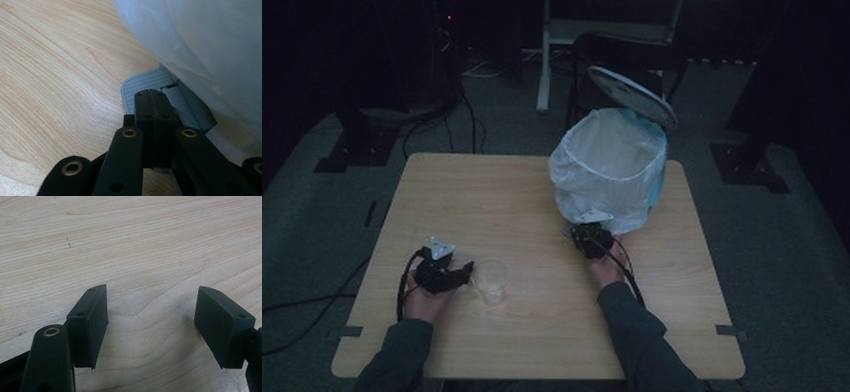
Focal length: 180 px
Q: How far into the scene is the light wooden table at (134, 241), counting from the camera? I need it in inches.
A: 5.5
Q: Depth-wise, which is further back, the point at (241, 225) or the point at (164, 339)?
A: point at (241, 225)
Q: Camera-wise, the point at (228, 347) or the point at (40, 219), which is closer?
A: point at (228, 347)
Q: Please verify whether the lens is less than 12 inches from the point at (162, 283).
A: yes
